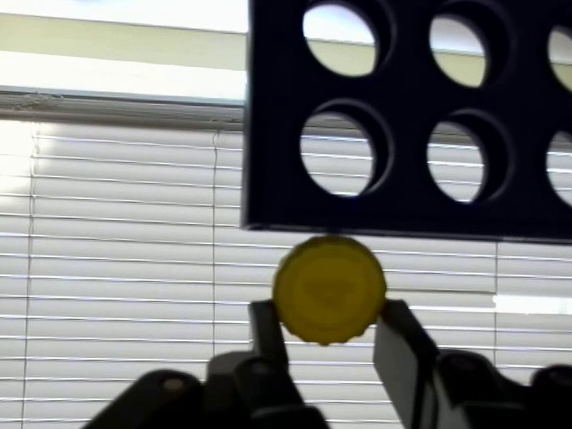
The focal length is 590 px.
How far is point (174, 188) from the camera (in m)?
0.632
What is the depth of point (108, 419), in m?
0.106
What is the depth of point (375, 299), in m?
0.159
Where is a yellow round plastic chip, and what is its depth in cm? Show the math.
Pixel: (330, 283)
Edge pixels: (307, 241), (350, 338)
Apparent size = √((350 - 307)² + (338 - 241)²) = 106 px
Physical size ≈ 2.9 cm
Distance from the camera = focal length · physical size / apparent size = 590 · 2.9 / 106 = 16.1 cm
